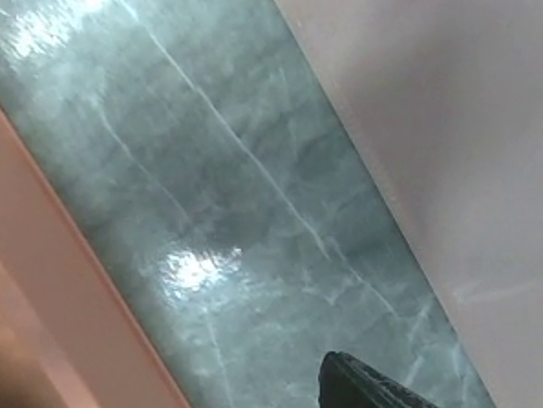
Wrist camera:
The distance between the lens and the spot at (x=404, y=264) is 18.8cm.
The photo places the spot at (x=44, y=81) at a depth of 17.5cm.
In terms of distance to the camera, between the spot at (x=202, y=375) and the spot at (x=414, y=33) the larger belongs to the spot at (x=202, y=375).
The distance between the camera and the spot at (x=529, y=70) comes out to 17.4cm.
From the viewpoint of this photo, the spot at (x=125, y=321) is 18.9cm away.
